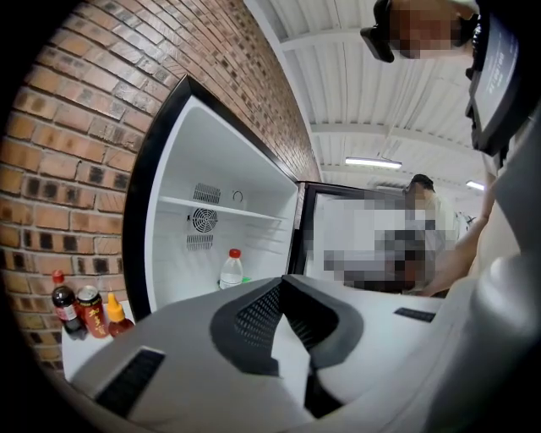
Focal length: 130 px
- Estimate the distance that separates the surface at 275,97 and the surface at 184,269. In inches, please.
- 49.7 inches.
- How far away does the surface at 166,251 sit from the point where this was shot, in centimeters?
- 25.2 centimeters.
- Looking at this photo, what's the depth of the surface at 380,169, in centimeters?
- 276.9 centimeters.
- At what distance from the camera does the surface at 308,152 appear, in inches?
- 76.3 inches.
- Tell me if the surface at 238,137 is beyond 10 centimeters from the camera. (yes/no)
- Yes.
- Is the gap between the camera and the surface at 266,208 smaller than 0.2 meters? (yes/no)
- No.
